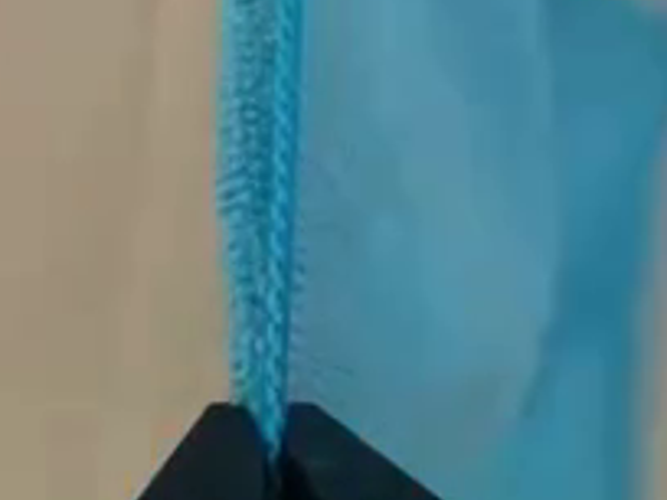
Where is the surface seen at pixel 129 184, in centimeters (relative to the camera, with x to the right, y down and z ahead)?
(-9.8, -3.1, 49.9)

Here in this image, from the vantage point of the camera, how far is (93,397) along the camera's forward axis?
46.2 centimetres

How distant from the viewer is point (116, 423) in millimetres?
457

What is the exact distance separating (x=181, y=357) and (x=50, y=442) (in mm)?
69

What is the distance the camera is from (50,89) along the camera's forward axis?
52.1cm

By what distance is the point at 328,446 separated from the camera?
0.311 ft

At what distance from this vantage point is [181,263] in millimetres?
483

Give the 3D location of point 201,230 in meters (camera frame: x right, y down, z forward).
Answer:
(-0.062, -0.009, 0.489)

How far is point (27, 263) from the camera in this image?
19.16 inches

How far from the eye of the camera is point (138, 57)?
524 mm

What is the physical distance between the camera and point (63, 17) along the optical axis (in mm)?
536

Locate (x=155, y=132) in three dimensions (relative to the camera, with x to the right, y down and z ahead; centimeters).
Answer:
(-8.7, -5.7, 50.8)

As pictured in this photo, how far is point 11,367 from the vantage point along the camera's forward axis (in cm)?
46.9
